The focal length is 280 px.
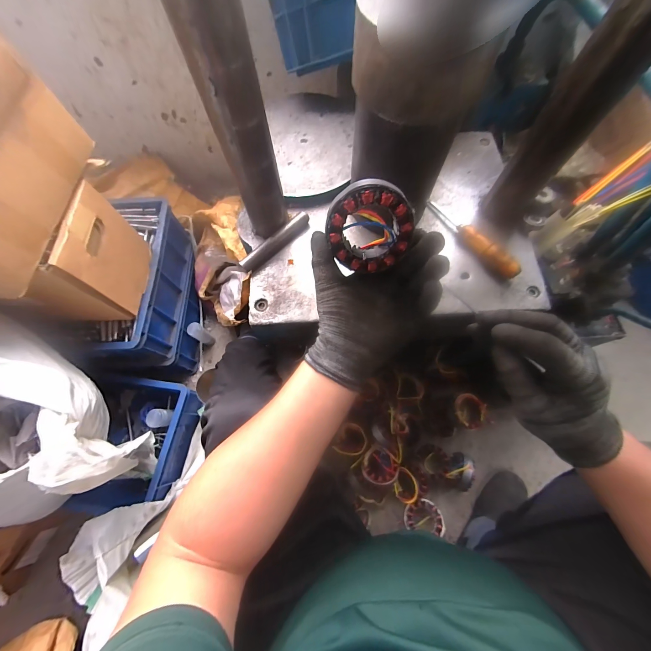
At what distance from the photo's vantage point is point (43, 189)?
40.6 cm

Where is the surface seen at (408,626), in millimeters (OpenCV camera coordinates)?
(73, 263, 246)

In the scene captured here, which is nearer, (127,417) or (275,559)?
(275,559)

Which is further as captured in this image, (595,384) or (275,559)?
(275,559)

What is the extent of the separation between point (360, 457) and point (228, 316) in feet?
1.60

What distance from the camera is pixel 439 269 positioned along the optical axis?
0.872ft

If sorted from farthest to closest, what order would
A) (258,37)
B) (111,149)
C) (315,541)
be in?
(111,149) > (258,37) > (315,541)

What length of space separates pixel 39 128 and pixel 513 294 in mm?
730

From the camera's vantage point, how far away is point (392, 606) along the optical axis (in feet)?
0.85

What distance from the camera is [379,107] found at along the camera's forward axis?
11.97 inches

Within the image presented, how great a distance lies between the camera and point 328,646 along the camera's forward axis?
24.0 cm

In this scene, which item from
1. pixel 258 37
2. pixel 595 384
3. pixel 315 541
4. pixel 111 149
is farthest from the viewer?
pixel 111 149

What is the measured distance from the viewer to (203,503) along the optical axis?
26.3cm

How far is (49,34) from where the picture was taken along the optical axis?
63.9 cm

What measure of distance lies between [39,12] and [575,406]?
3.808 ft

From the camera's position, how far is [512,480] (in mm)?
690

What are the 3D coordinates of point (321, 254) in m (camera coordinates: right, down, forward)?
(-0.004, -0.072, 0.284)

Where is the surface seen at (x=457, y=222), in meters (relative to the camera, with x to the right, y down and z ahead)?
(0.220, -0.172, 0.470)

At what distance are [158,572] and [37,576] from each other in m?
0.85

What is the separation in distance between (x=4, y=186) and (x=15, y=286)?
0.424 ft

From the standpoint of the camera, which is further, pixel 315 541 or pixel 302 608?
pixel 315 541

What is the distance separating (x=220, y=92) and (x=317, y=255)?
184 millimetres

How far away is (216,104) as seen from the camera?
289 mm
